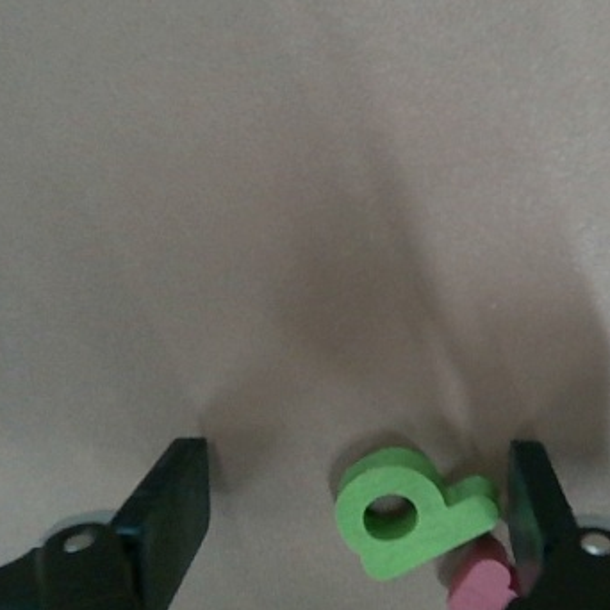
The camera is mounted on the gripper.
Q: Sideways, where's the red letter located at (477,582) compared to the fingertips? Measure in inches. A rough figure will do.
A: right by 1
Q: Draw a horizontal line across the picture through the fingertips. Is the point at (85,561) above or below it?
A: below
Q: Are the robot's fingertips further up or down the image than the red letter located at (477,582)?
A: up
